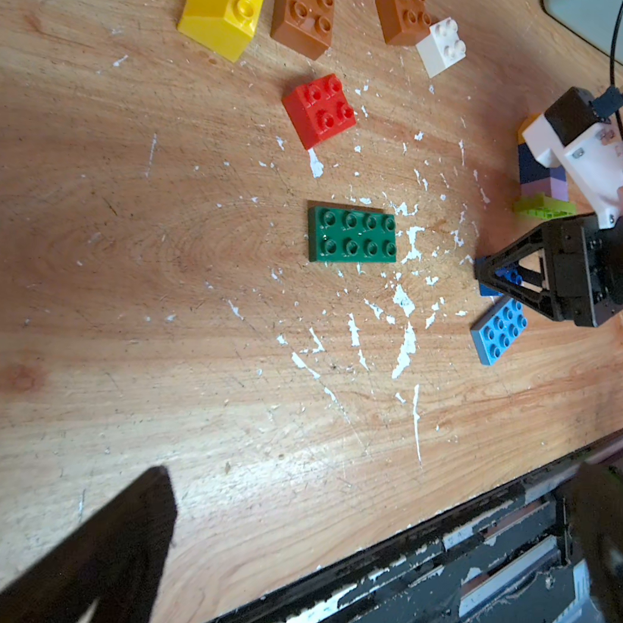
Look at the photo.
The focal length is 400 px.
- Hey, is the blue brick @ column 500, row 327 within 510 millimetres of your fingertips right now? (yes/no)
- yes
- Looking at this frame, how far are the fingertips from the green lego plate @ column 348, row 235?
- 174 millimetres
